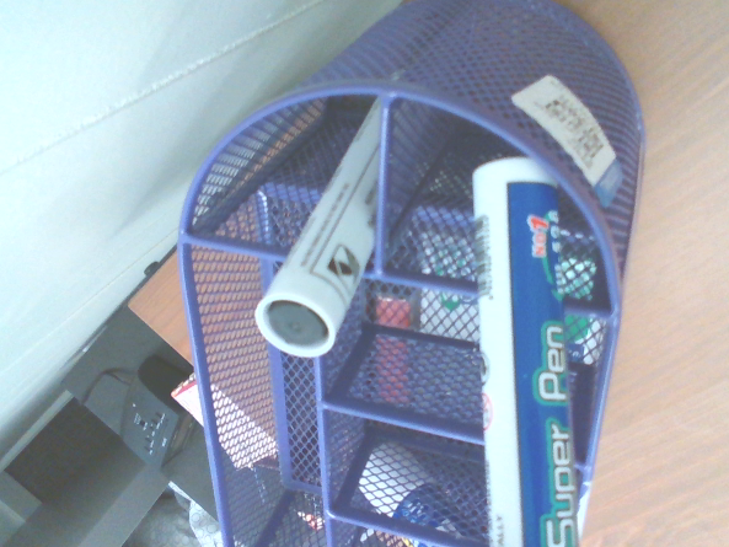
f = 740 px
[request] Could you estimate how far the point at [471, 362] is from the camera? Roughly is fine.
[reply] 22 centimetres
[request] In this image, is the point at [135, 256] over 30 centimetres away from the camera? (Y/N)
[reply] Y
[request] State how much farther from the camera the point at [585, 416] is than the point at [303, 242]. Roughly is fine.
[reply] 4 centimetres
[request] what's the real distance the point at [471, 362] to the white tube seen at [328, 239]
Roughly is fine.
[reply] 8 centimetres
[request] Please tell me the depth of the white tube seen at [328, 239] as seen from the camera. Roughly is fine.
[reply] 16 centimetres
